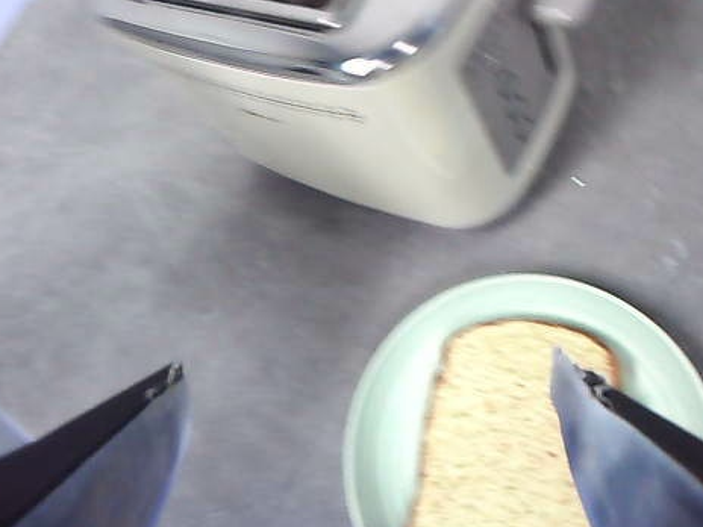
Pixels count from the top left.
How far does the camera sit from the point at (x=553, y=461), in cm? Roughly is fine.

36 centimeters

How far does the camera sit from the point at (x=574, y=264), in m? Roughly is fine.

0.42 meters

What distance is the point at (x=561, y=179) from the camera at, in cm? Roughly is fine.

45 centimeters

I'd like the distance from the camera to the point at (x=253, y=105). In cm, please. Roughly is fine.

41 centimeters

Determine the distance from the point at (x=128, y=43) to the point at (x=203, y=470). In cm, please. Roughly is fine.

29 centimeters

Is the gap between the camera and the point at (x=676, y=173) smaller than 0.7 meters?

Yes

